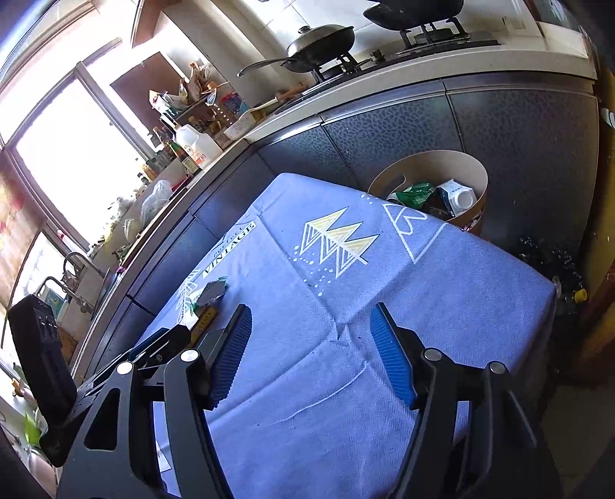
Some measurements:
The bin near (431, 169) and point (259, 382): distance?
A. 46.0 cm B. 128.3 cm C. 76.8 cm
A
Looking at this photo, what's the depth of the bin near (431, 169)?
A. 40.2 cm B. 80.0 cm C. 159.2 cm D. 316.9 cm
A
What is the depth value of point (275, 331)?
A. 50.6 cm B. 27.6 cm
B
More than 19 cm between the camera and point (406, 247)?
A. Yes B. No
A
